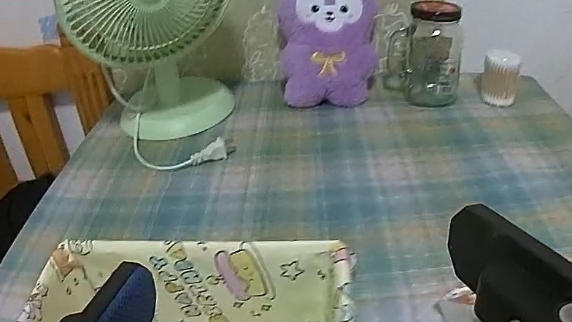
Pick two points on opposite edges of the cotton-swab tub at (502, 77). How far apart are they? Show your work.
Physical size ≈ 8.4 cm
Edges: (494, 106), (503, 50)
Size in the image = √((503 − 494)² + (106 − 50)²) = 57 px
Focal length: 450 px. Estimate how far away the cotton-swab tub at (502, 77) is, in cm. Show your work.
Distance from the camera = focal length × physical size ÷ size in the image = 450 × 8.4 ÷ 57 = 66.3 cm
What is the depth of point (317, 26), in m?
0.598
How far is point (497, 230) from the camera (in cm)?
8.7
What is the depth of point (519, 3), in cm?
68.9
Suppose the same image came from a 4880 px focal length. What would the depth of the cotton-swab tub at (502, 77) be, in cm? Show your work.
Distance from the camera = focal length × physical size ÷ size in the image = 4880 × 8.4 ÷ 57 = 719.2 cm
